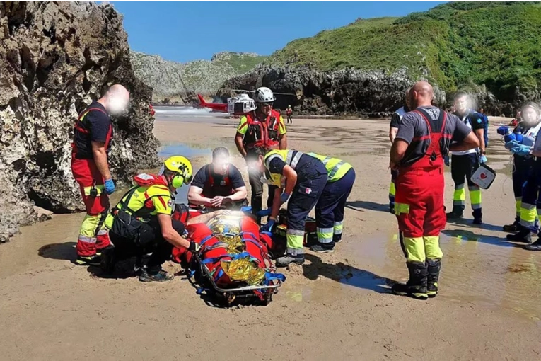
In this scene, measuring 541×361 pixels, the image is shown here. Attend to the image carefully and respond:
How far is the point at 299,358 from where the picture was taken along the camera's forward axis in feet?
11.2

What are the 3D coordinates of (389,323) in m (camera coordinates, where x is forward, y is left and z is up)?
(4.00, -1.04, -1.25)

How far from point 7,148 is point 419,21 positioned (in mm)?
64326

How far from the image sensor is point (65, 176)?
25.2 ft

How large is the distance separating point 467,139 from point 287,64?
184 feet

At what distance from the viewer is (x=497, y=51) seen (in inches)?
2248

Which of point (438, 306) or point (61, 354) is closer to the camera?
point (61, 354)

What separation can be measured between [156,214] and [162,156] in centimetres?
966

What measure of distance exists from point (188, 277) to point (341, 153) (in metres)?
11.8

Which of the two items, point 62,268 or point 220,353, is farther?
point 62,268

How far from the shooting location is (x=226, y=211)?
5.67m

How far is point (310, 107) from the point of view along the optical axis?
165ft

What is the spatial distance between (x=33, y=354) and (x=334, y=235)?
13.0 ft

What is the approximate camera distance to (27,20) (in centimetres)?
669

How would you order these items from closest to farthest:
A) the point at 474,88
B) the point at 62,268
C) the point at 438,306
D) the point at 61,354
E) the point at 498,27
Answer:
the point at 61,354 < the point at 438,306 < the point at 62,268 < the point at 474,88 < the point at 498,27

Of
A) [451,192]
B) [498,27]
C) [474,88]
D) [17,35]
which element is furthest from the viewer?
[498,27]

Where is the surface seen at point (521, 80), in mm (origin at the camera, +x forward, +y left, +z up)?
(47906, -26365, 10509)

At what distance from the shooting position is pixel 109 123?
16.9 feet

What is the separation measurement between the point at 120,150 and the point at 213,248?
20.4ft

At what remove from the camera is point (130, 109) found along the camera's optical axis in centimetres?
1048

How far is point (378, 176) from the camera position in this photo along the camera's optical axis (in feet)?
38.8

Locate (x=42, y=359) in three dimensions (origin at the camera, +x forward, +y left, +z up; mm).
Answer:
(3281, 1638, -1289)

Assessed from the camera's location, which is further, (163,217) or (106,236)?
(106,236)
